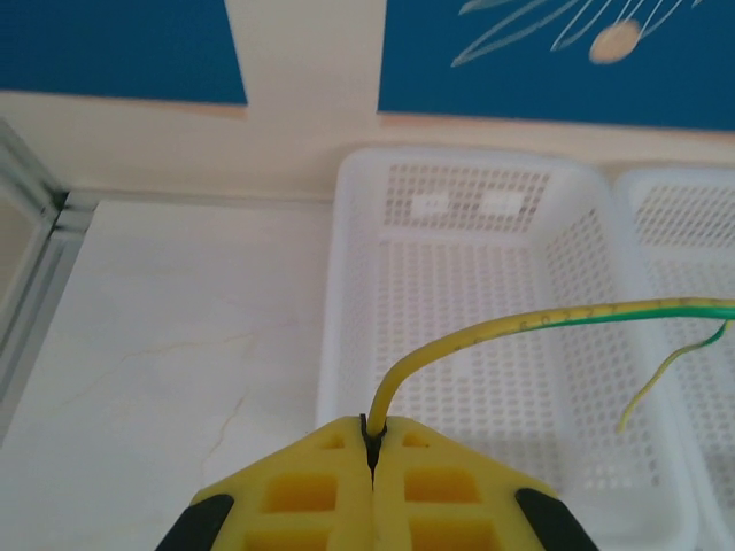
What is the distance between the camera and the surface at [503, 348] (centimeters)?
Maybe 45.6 centimeters.
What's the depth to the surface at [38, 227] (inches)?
20.9 inches, roughly.
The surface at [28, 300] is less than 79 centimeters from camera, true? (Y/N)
Y
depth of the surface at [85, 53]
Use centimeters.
It's roughly 38.4 centimeters from the lens.
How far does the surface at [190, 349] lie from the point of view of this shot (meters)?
The camera is 0.445 meters from the surface at [190, 349].
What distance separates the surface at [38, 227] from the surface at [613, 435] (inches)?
About 25.4 inches apart.
